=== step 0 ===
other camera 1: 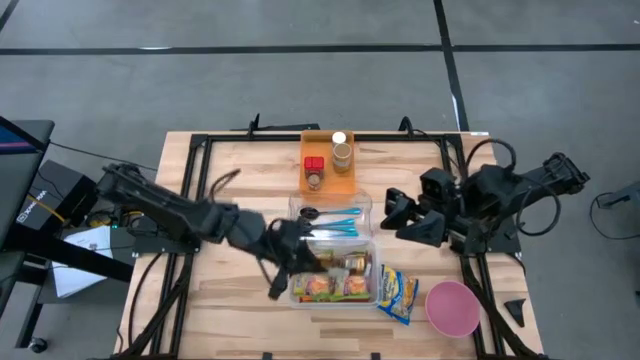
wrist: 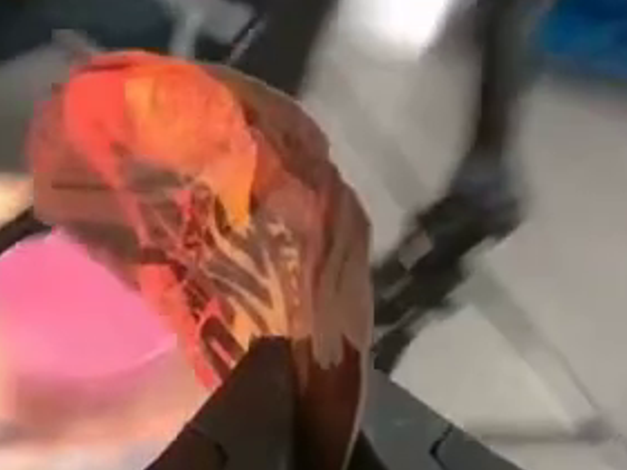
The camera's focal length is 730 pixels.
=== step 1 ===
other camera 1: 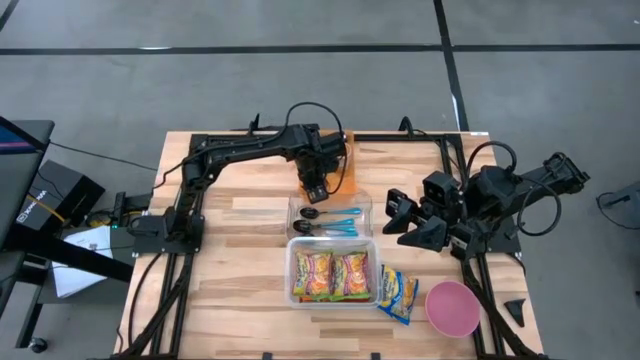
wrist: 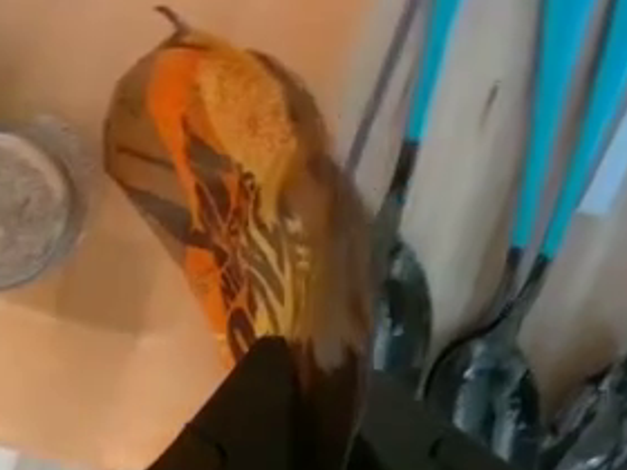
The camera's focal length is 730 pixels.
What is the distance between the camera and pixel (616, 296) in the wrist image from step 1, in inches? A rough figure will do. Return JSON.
{"result_in": 10}
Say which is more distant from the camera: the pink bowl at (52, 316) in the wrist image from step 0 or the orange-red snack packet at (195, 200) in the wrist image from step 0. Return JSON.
{"result": "pink bowl"}
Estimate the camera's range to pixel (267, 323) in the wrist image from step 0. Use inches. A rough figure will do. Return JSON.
{"result_in": 4}
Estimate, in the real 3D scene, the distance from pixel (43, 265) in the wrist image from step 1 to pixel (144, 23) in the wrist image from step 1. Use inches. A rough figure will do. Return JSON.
{"result_in": 3}
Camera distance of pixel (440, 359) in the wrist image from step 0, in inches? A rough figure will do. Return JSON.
{"result_in": 89}
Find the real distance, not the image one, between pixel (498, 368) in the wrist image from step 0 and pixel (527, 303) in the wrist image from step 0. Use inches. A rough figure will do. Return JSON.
{"result_in": 19}
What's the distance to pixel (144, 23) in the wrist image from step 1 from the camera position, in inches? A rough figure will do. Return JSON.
{"result_in": 8}
